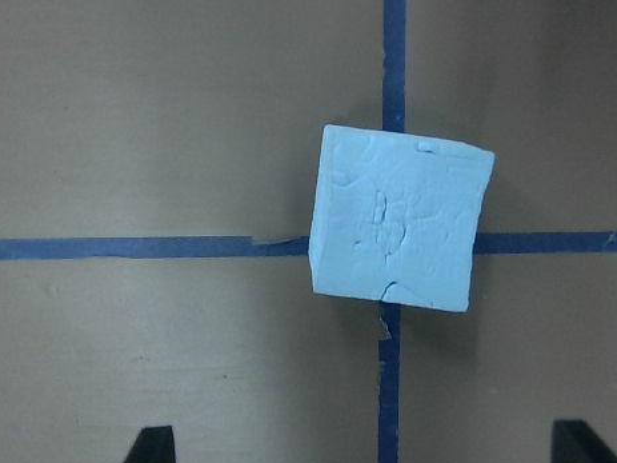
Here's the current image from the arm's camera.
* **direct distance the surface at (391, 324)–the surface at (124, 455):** 146 mm
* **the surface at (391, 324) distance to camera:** 292 mm
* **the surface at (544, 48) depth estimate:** 265 mm
